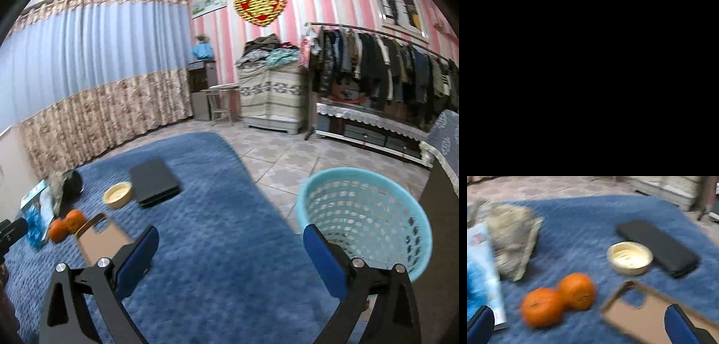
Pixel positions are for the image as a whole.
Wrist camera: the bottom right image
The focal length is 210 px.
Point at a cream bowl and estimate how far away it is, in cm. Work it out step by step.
Position in the image: (629, 257)
Endpoints: (607, 253), (651, 263)
Size in the image = √((651 - 607)² + (263 - 253)²) = 45 px
Actual size ≈ 6.5 cm
Depth = focal length × actual size / size in the image = 210 × 6.5 / 45 = 30.3 cm
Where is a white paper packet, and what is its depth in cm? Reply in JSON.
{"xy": [482, 254], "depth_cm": 24.9}
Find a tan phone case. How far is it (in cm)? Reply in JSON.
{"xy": [646, 321], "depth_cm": 21.9}
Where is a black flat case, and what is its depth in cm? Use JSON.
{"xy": [659, 247], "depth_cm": 32.5}
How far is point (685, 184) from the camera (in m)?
1.83
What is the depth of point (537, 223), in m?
0.27
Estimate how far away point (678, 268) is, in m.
0.28
